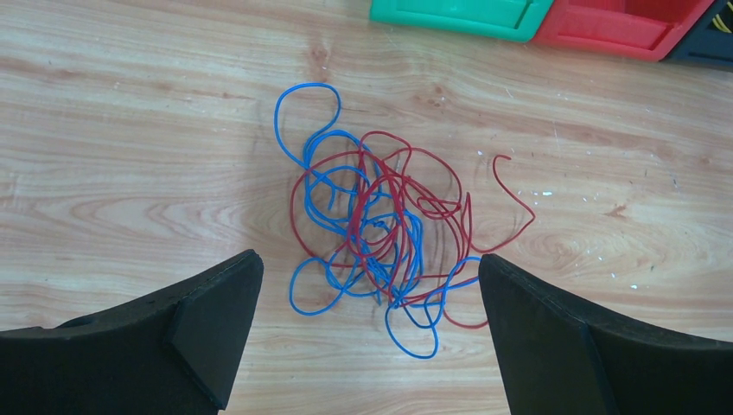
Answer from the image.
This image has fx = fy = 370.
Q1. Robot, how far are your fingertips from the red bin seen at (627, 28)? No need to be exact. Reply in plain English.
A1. The gap is 273mm.

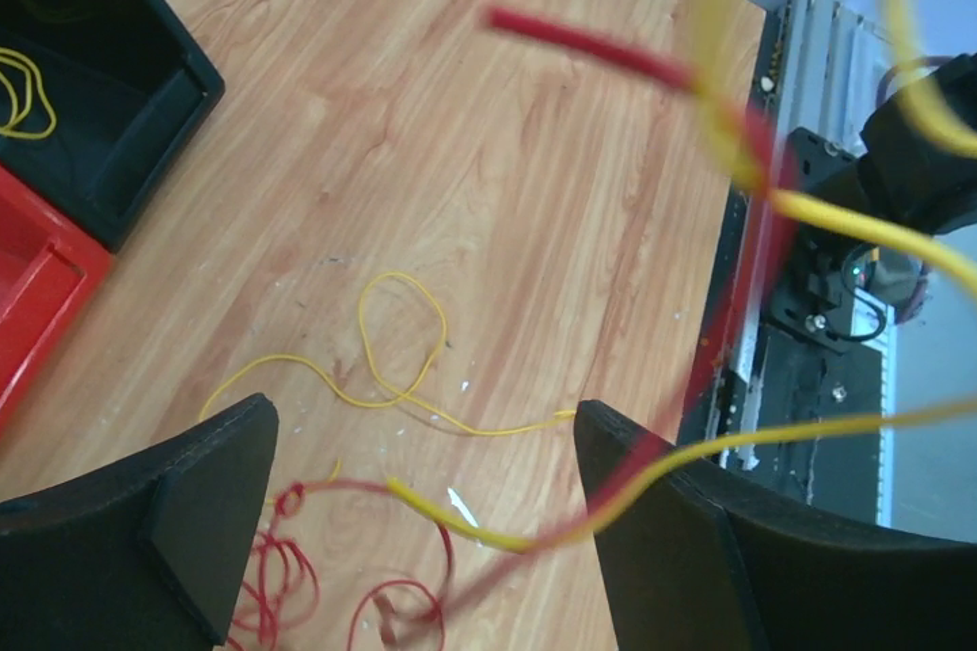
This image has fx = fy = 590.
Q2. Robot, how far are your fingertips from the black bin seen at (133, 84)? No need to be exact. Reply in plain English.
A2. The gap is 298mm.

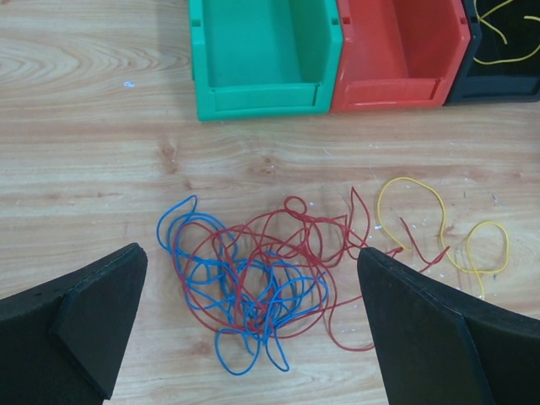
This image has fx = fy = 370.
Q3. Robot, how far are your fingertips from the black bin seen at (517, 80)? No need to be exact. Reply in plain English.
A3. The gap is 370mm.

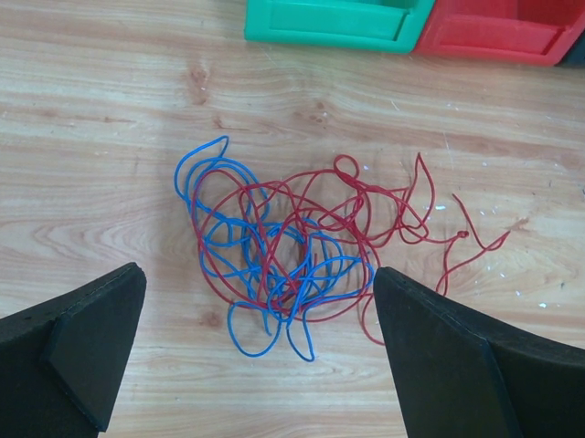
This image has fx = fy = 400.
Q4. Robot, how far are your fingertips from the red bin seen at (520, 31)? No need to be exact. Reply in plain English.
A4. The gap is 272mm.

